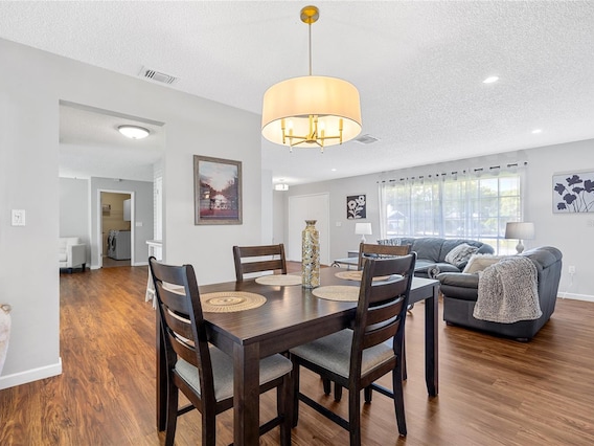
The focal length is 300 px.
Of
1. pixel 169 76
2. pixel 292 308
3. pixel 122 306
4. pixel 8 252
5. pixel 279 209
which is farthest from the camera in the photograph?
pixel 279 209

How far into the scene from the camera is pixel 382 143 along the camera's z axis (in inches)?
175

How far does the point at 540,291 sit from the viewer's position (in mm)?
2889

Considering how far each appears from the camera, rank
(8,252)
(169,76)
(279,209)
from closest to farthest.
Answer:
(8,252)
(169,76)
(279,209)

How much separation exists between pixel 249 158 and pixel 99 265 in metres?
6.17

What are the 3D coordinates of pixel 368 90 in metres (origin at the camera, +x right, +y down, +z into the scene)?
(0.64, -1.19, 2.73)

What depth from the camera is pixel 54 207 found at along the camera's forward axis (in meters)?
2.15

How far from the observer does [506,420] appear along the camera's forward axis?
67.6 inches

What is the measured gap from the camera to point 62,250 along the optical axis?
20.9 ft

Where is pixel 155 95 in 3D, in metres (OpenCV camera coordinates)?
(-1.23, -1.10, 2.59)

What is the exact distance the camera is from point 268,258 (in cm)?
400

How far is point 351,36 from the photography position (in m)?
1.94

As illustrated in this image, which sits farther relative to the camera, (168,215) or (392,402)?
(168,215)

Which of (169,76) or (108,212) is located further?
(108,212)

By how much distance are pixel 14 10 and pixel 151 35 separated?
724 millimetres

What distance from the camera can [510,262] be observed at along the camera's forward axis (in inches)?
113

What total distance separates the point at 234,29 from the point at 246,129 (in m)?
1.39

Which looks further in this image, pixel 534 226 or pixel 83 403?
pixel 534 226

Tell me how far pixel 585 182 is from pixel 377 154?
9.42 ft

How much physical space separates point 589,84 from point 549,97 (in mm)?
292

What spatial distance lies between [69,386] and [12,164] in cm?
154

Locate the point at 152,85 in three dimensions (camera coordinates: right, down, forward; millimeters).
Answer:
(-1248, -1182, 2571)

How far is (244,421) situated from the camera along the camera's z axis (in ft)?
3.49
